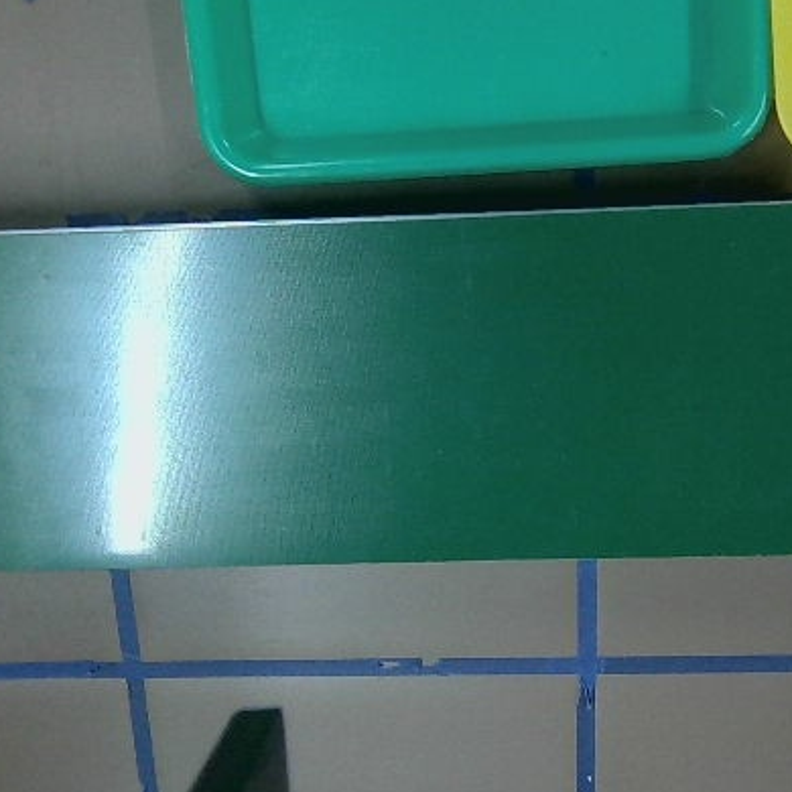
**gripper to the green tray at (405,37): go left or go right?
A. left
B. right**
A

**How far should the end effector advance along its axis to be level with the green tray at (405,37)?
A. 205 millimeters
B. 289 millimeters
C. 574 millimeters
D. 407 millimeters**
B

